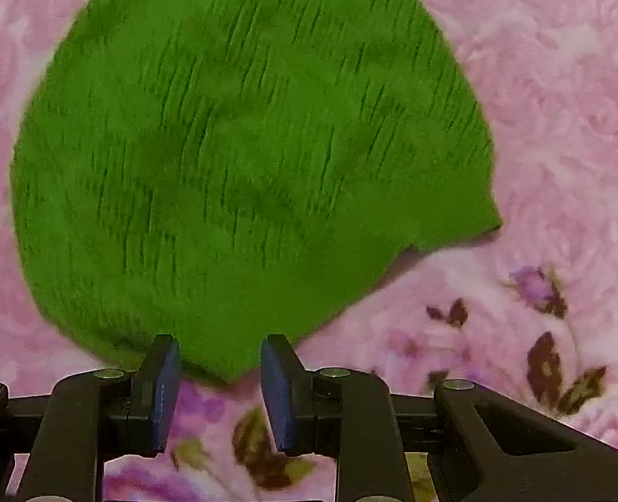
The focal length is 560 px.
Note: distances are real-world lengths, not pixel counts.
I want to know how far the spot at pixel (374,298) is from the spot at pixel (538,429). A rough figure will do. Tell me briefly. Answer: My estimate is 30 centimetres.
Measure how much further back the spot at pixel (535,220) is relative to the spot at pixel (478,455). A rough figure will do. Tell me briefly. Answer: That's about 33 centimetres.
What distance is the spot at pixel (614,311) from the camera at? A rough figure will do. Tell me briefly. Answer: Looks like 38 centimetres.
